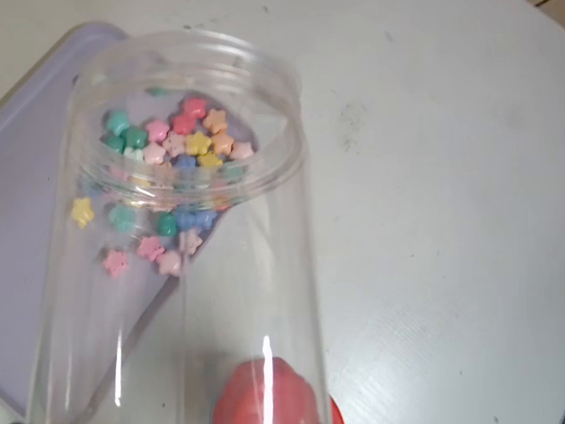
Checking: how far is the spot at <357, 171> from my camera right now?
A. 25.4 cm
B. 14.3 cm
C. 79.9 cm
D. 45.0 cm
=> D
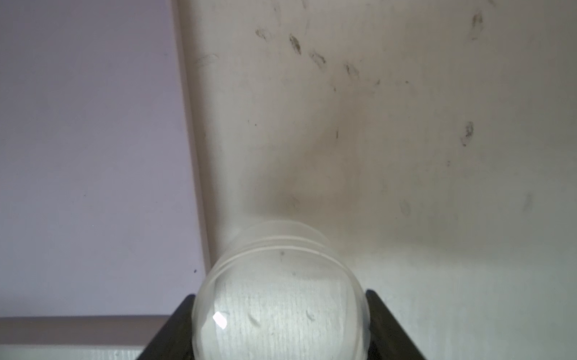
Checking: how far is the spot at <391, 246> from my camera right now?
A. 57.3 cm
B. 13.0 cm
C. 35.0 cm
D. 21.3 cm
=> B
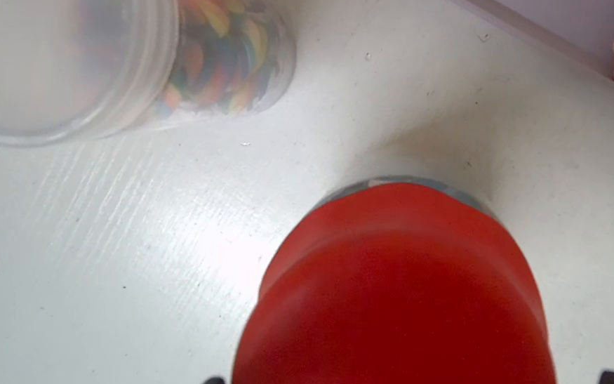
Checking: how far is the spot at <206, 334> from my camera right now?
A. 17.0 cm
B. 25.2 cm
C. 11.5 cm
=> B
